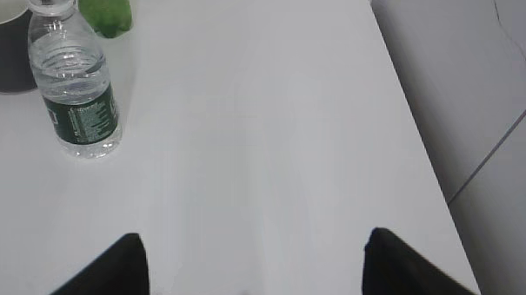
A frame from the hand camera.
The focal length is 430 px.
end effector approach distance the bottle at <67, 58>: 24.8 cm
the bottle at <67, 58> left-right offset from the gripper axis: 14.5 cm left
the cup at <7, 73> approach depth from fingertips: 34.1 cm
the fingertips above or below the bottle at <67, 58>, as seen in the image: below
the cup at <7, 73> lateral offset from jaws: 24.5 cm left
